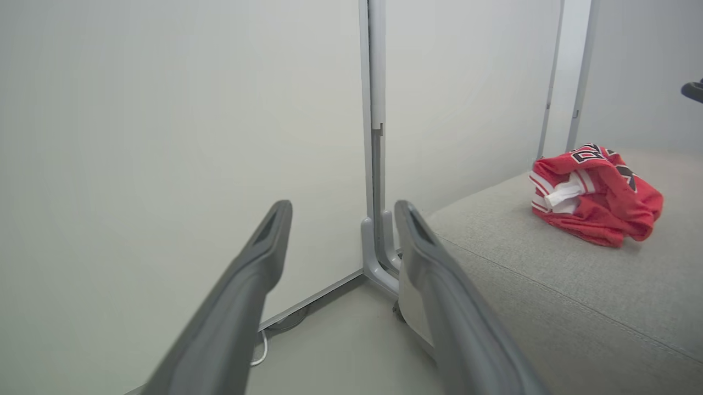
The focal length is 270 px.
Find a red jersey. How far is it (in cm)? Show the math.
Position in the image: (596, 195)
Endpoints: (576, 236), (614, 151)
Apparent span = √((614 - 576)² + (236 - 151)²) = 93 px
Real span ≈ 14.2 cm
Depth = focal length × real span / apparent span = 270 × 14.2 / 93 = 41.2 cm
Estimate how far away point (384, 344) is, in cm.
66.6
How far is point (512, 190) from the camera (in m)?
0.61
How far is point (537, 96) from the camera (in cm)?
123.8
